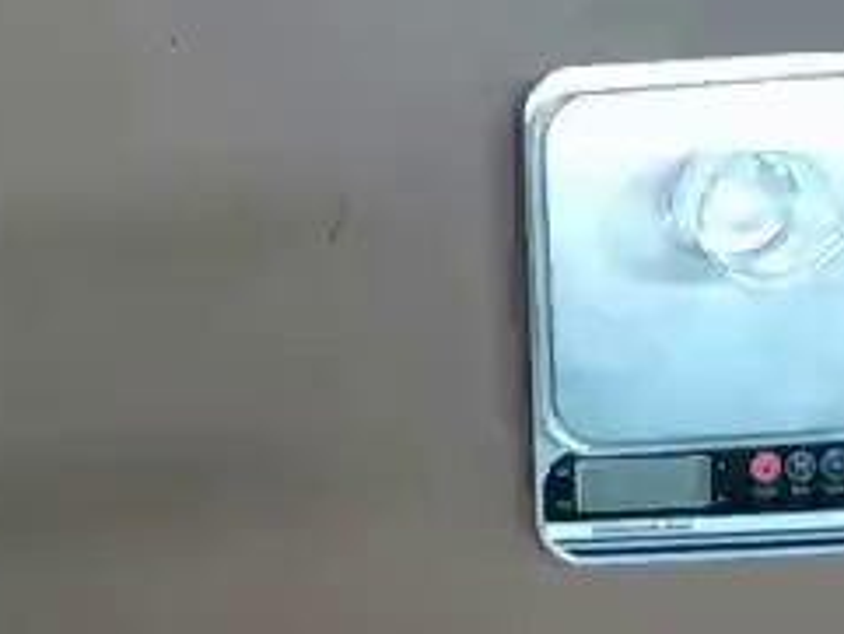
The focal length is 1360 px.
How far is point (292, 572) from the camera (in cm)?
59.1
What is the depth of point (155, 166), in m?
0.558
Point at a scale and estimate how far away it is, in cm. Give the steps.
Location: (716, 204)
Opposite edges: (714, 61), (714, 555)
Apparent size = 555 - 61 = 494 px
True size ≈ 20.2 cm
Distance from the camera = focal length · true size / apparent size = 1360 · 20.2 / 494 = 55.6 cm
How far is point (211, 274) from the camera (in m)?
0.566
